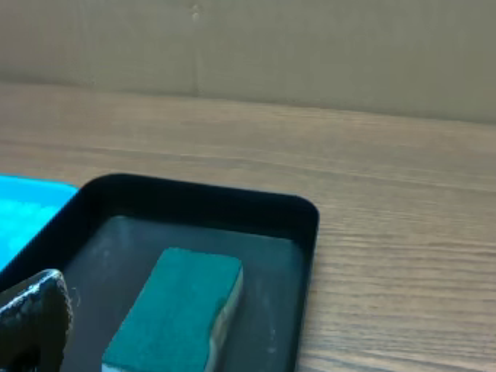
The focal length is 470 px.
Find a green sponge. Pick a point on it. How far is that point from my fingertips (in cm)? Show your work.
Where the fingertips would meet: at (291, 297), depth ≈ 9.5 cm
Green sponge: at (166, 345), depth ≈ 25.5 cm
Ahead = object depth - fingertip depth = 25.5 - 9.5 = 16.0 cm
Right of the fingertips ≈ -6.8 cm
Down from the fingertips ≈ 8.5 cm
Straight-line distance = √(ahead² + right² + down²) = √(16.0² + (-6.8)² + 8.5²) = 19.4 cm
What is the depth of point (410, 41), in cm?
56.2
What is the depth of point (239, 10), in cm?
57.0
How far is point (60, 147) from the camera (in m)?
0.500
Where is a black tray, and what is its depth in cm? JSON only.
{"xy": [133, 215], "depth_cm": 39.4}
